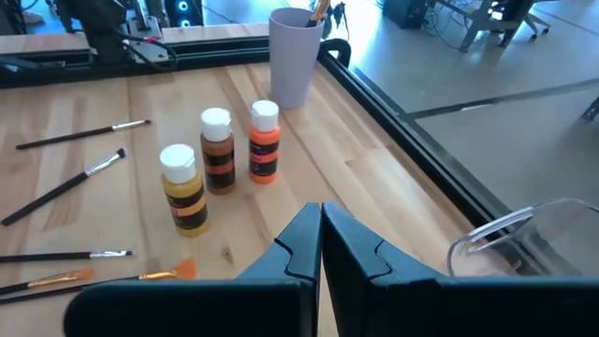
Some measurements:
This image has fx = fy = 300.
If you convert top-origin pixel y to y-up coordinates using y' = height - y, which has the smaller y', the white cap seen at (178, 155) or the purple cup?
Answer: the white cap
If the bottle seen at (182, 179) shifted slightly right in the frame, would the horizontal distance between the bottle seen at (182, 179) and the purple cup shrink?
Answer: yes
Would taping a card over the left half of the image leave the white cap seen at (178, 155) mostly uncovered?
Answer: no
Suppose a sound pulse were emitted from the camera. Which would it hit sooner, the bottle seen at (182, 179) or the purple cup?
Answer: the bottle
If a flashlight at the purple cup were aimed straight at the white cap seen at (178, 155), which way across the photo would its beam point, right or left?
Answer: left
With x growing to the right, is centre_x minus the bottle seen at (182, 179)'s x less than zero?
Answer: no
